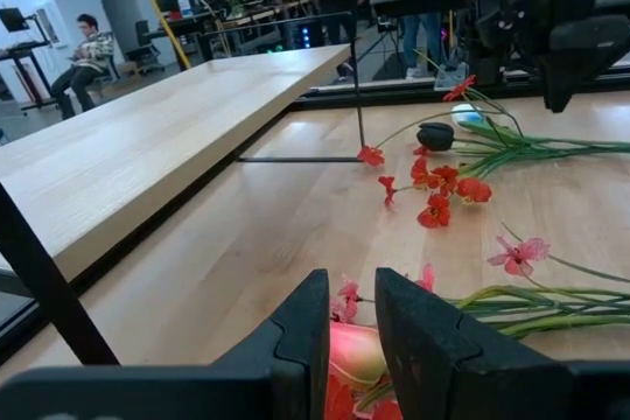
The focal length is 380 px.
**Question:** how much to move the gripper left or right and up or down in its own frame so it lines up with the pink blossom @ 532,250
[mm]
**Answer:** Aligning the claw with the pink blossom @ 532,250 in the gripper's own frame takes 128 mm right and 48 mm down.

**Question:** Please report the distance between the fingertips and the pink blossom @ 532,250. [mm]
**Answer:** The pink blossom @ 532,250 lies roughly 182 mm from the fingertips.

